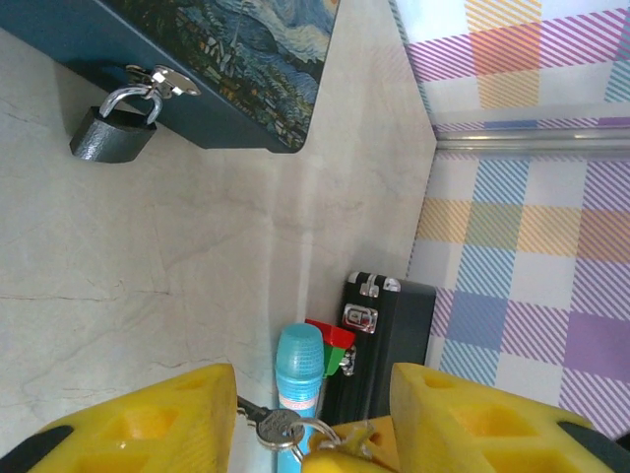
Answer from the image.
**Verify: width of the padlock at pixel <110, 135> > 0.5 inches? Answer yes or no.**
Yes

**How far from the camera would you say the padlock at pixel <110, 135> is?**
Roughly 18.1 centimetres

